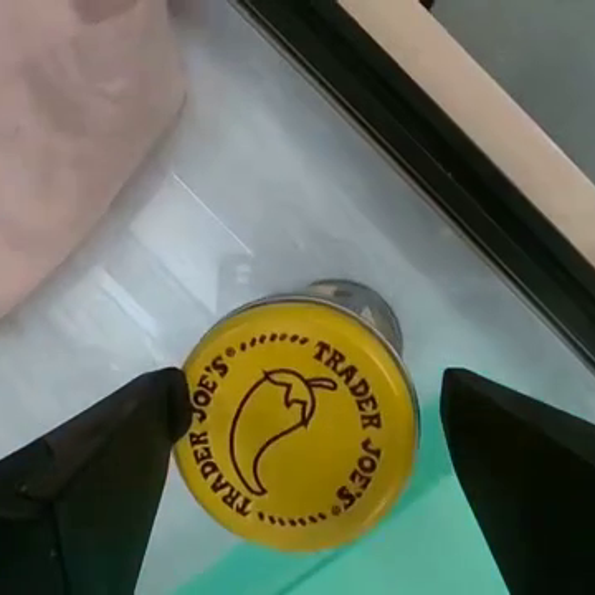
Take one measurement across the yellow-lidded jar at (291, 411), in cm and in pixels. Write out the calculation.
True size ≈ 4.9 cm
Opposite edges: (264, 299), (325, 549)
Size in pixels = √((325 - 264)² + (549 - 299)²) = 257 px
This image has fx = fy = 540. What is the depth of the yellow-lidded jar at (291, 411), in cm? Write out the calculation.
Depth = focal length × true size / size in pixels = 540 × 4.9 / 257 = 10.3 cm
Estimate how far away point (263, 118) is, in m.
0.20
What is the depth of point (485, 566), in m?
0.21
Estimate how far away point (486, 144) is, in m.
0.18
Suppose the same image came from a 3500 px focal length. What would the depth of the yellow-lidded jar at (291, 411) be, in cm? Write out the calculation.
Depth = focal length × true size / size in pixels = 3500 × 4.9 / 257 = 66.7 cm
